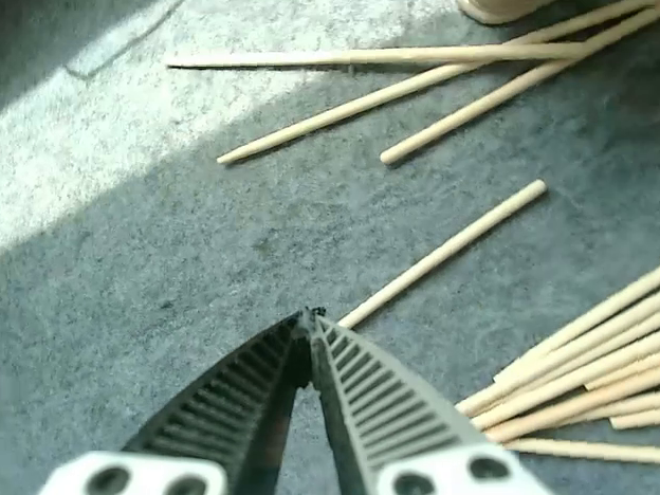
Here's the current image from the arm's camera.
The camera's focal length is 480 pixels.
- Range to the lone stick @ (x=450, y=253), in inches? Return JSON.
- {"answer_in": 7.8}
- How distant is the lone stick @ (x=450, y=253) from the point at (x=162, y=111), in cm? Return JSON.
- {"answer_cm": 16.7}
